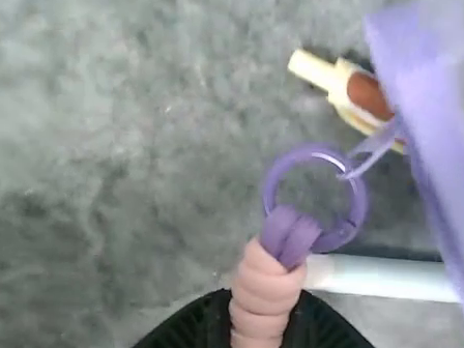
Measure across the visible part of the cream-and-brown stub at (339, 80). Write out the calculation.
Physical span ≈ 2.7 cm
Edges: (307, 51), (385, 122)
Apparent span = √((385 − 307)² + (122 − 51)²) = 105 px
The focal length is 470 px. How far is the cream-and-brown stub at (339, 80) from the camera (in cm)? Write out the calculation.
Distance from the camera = focal length × physical span ÷ apparent span = 470 × 2.7 ÷ 105 = 12.1 cm
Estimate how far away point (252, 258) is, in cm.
10.9
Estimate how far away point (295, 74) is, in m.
0.123
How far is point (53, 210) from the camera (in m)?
0.146
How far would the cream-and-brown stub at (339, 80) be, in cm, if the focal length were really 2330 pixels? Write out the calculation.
Distance from the camera = focal length × physical span ÷ apparent span = 2330 × 2.7 ÷ 105 = 59.9 cm
